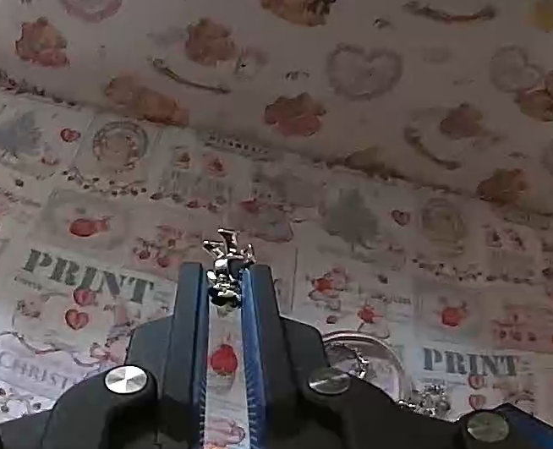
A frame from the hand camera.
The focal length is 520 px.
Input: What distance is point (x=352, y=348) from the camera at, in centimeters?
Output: 21.5 centimeters
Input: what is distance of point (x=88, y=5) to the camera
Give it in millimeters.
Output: 207 millimeters
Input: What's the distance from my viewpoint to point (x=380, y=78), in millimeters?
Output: 232 millimeters
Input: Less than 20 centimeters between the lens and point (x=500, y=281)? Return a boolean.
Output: False
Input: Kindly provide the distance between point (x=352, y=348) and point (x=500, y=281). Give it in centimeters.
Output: 9.8 centimeters
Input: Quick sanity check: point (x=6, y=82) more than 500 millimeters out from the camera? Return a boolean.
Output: False
